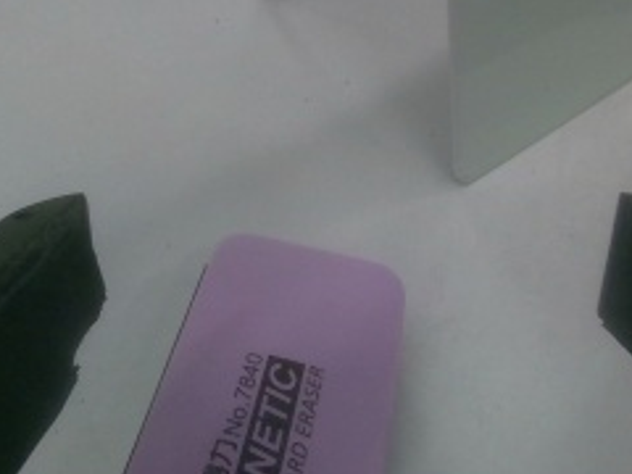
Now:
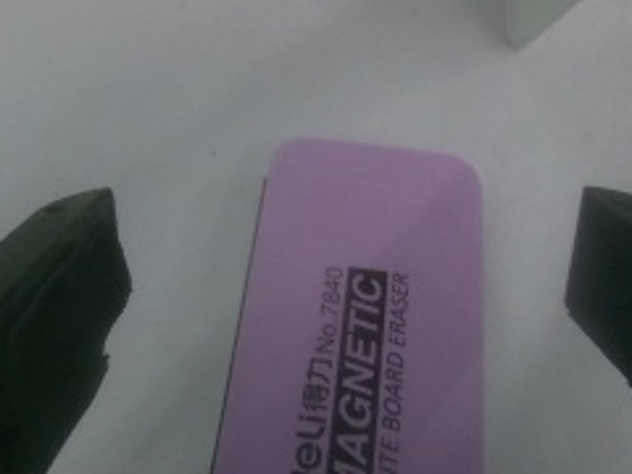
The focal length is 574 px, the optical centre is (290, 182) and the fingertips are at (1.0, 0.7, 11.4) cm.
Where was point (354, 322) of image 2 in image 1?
[265, 409]
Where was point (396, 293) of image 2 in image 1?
[310, 385]
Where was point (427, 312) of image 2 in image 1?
[338, 406]
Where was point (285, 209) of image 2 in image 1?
[218, 294]
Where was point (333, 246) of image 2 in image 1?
[258, 334]
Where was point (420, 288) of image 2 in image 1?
[333, 382]
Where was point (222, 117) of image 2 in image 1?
[182, 213]
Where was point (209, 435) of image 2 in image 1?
out of view
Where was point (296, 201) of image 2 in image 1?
[229, 288]
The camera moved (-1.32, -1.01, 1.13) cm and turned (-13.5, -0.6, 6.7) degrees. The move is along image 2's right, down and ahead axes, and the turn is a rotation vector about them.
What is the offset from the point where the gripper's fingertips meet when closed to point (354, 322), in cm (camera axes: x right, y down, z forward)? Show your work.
In image 1: (265, 409)
Lens distortion: small
Without the rotation = (265, 409) rotated by (13.5, 0.6, -6.7) degrees = (290, 265)
Disparity in x = 290 - 354 = -64 px
Pixels from centre = 290 - 290 = 0 px
Depth = (focal length · move right - pixels from centre · move ahead) / disparity = (574 · (-1.32) - 0 · 1.13) / (-64) = (-757.68 - 0) / (-64) = -757.68 / (-64) = 11.8 cm
Right of the camera = (x - centre x) · depth / focal length = (354 - 290) · 11.8 / 574 = 1.3 cm
Down from the camera = (y - centre y) · depth / focal length = (322 - 182) · 11.8 / 574 = 2.9 cm
Offset = (right, down, depth) - fingertips = (1.3, 2.9, 11.8) - (1.0, 0.7, 11.4) = (0.3, 2.2, 0.4) cm
Between the fingers? no
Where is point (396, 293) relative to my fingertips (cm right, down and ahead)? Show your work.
In image 1: (310, 385)
Lens distortion: small
Without the rotation = (310, 385) rotated by (13.5, 0.6, -6.7) degrees = (330, 239)
Disparity in x = 330 - 396 = -66 px
Pixels from centre = 330 - 290 = 40 px
Depth = (focal length · move right - pixels from centre · move ahead) / disparity = (574 · (-1.32) - 40 · 1.13) / (-66) = (-757.68 - 45.2) / (-66) = -802.88 / (-66) = 12.2 cm
Right of the camera = (x - centre x) · depth / focal length = (396 - 290) · 12.2 / 574 = 2.3 cm
Down from the camera = (y - centre y) · depth / focal length = (293 - 182) · 12.2 / 574 = 2.4 cm
Offset = (right, down, depth) - fingertips = (2.3, 2.4, 12.2) - (1.0, 0.7, 11.4) = (1.3, 1.7, 0.8) cm
Between the fingers? no
